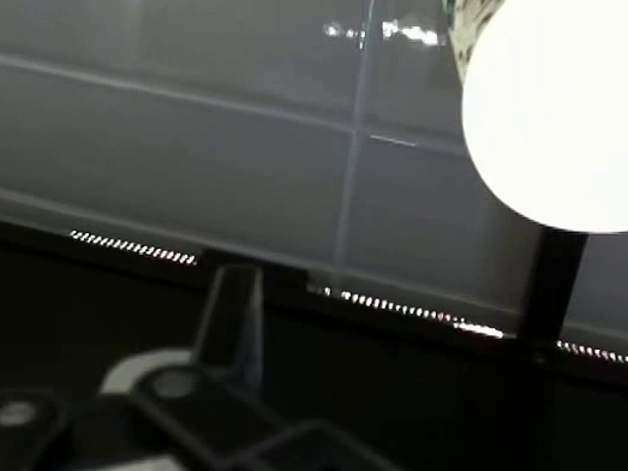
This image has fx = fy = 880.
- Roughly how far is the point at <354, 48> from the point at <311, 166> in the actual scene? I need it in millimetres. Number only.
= 89
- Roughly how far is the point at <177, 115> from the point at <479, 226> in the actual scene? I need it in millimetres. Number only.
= 222
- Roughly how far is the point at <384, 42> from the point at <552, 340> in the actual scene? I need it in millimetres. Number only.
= 236
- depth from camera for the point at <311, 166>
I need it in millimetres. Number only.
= 606
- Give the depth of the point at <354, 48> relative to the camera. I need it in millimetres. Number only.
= 561
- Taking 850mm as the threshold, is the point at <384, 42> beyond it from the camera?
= no
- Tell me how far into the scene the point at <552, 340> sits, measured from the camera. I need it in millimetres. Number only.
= 611
